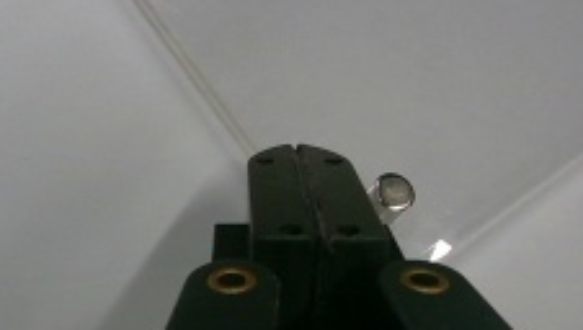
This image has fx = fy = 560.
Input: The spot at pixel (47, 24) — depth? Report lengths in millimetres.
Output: Around 186 millimetres.
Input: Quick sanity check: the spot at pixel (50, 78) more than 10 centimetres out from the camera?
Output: Yes.
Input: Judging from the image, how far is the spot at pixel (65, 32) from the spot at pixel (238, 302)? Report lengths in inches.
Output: Around 5.8 inches.
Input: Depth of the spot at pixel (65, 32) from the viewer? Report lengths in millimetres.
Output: Around 186 millimetres.
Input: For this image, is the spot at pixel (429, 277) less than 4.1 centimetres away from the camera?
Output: No.
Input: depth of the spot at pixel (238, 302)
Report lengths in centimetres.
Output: Around 7.3 centimetres.
